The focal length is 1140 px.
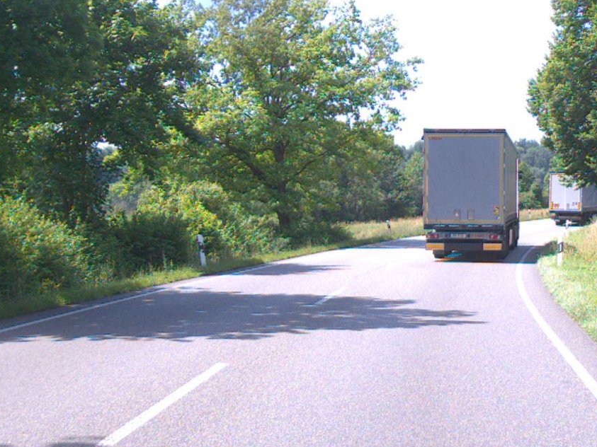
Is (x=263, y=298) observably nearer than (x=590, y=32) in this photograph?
Yes

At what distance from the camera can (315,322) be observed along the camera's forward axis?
16.4m

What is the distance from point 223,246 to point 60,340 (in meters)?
25.2

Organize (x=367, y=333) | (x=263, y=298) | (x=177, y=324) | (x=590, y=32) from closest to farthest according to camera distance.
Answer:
1. (x=367, y=333)
2. (x=177, y=324)
3. (x=263, y=298)
4. (x=590, y=32)

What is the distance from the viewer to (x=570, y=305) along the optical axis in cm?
1834

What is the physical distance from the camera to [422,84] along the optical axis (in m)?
52.8

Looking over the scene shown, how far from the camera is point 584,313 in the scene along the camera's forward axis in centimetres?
1636

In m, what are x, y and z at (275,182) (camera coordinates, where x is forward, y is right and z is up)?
(53.17, -1.05, 1.82)

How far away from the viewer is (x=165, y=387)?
1045 centimetres

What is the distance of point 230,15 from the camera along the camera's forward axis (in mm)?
51990

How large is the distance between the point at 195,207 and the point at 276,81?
7.89 meters

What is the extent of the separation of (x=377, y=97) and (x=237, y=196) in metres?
8.32

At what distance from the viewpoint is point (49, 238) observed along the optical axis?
27003 millimetres

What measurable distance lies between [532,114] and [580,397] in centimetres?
4040

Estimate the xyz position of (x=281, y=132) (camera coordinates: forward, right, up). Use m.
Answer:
(48.28, -0.70, 3.62)

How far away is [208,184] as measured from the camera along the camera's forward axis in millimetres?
44057

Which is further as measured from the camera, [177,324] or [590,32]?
[590,32]

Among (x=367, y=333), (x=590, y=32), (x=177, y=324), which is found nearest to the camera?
(x=367, y=333)

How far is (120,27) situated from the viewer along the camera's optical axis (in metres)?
30.3

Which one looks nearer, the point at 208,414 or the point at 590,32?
the point at 208,414

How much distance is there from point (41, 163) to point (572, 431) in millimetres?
23586

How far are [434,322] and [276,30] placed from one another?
37.0 metres

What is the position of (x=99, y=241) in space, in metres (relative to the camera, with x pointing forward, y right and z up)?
(29.92, -5.02, -0.43)
